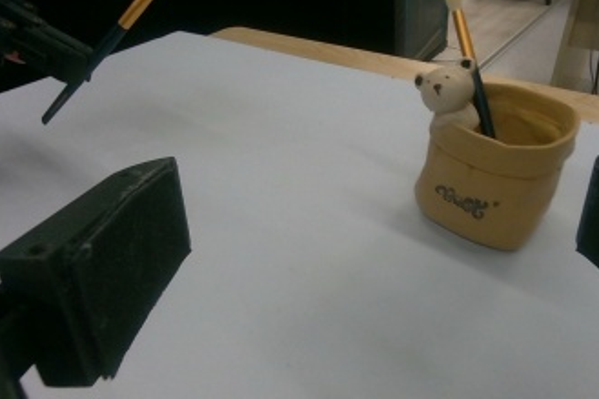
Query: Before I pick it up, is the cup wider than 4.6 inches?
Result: no
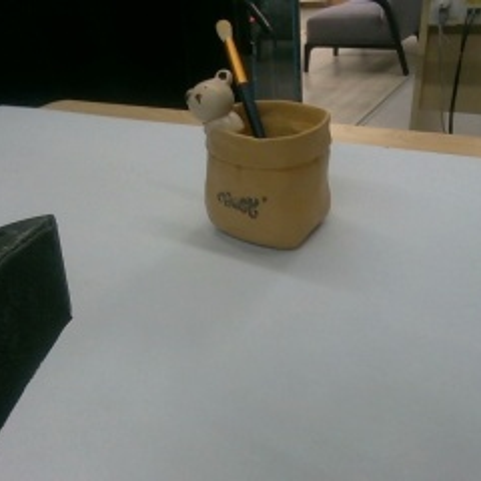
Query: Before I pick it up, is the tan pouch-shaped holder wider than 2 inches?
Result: yes
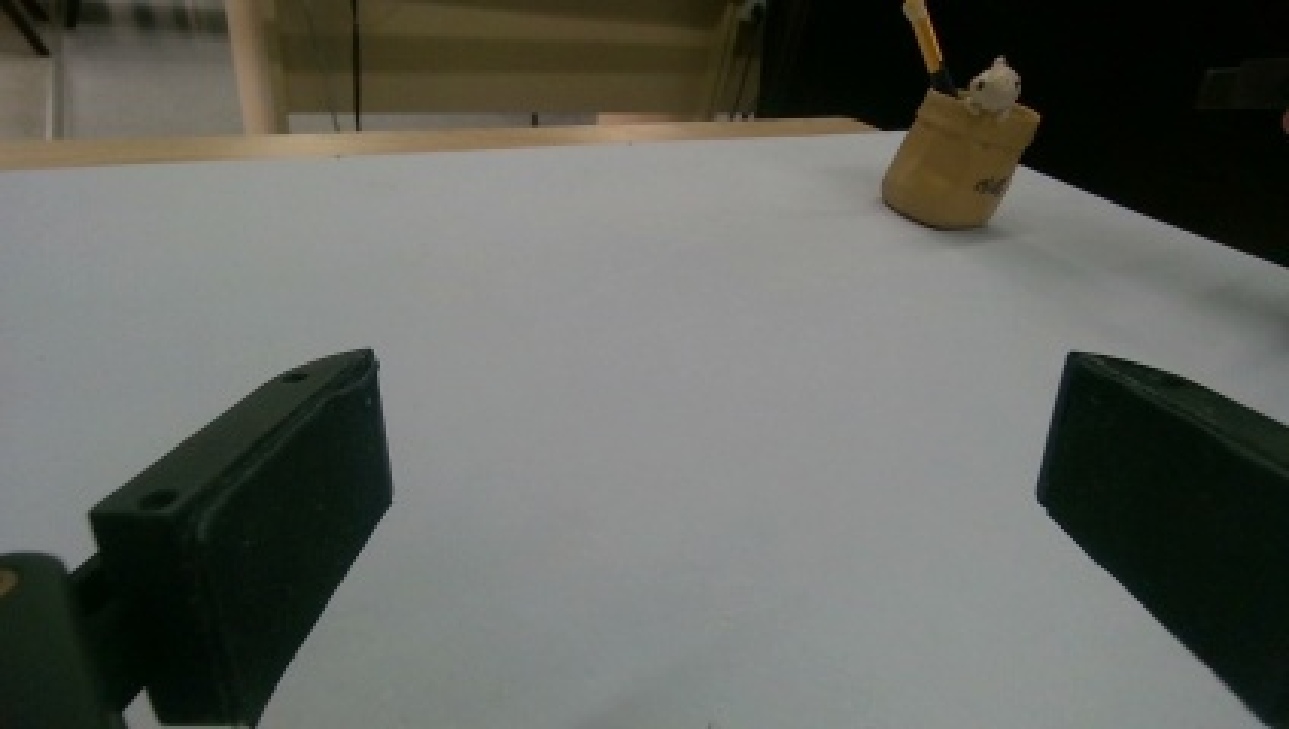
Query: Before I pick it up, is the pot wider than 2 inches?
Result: yes
